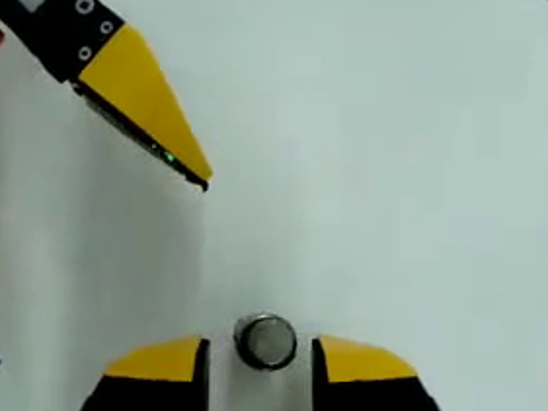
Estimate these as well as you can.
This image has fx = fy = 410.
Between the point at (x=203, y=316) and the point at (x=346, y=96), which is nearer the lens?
point at (x=203, y=316)
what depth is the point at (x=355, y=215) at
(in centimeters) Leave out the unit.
17.1
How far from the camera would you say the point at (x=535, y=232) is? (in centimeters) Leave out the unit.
17.7
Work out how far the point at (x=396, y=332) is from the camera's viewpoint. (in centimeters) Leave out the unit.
15.8
